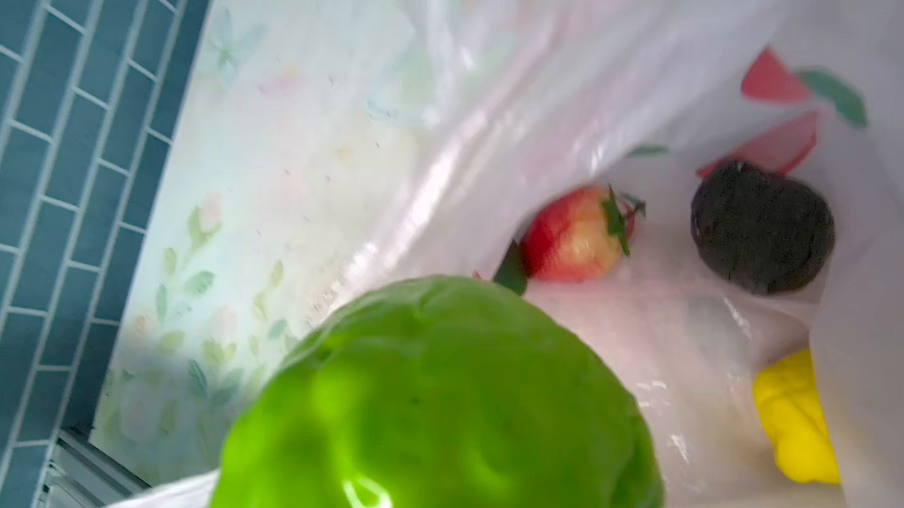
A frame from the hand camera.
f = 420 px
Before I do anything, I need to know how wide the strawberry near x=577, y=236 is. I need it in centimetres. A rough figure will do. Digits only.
7
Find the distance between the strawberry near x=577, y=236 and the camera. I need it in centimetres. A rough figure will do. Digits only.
26
